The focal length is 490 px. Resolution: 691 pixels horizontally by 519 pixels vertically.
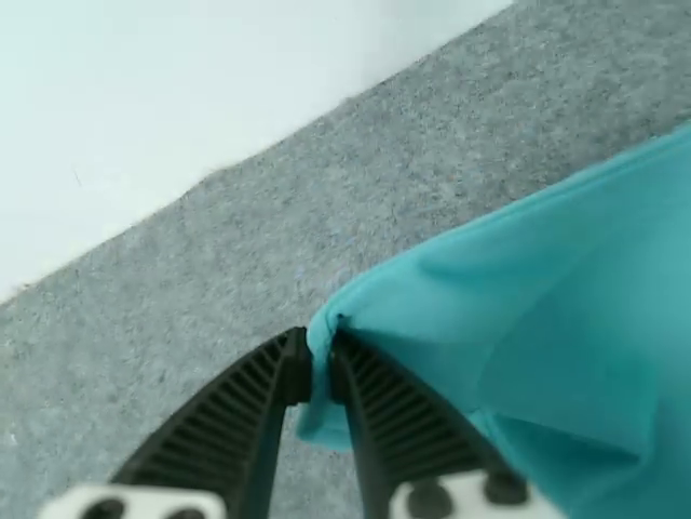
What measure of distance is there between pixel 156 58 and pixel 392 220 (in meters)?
0.159

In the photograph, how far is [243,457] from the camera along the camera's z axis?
0.279 feet

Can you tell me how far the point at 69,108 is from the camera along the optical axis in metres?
0.284

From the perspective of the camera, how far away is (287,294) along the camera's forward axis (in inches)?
10.96

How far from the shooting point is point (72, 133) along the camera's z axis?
0.298 m

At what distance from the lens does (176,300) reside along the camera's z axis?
31.2 cm

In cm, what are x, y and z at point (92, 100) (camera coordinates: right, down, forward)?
(-14.5, -9.3, 28.3)

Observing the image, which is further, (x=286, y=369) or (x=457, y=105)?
(x=457, y=105)

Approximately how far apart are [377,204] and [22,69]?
20.2 centimetres

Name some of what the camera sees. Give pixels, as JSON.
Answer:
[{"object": "teal shirt", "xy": [540, 358]}]

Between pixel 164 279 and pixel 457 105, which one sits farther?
pixel 164 279

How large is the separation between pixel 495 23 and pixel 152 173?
0.795 feet

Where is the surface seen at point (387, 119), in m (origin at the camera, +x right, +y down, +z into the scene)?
(0.027, -0.089, 0.304)

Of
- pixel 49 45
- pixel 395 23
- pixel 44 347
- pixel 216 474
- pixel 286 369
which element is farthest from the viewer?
pixel 44 347

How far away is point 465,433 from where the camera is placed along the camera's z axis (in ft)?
0.296

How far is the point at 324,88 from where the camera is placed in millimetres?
320

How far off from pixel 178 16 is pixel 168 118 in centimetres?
6.7

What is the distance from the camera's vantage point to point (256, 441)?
0.292ft
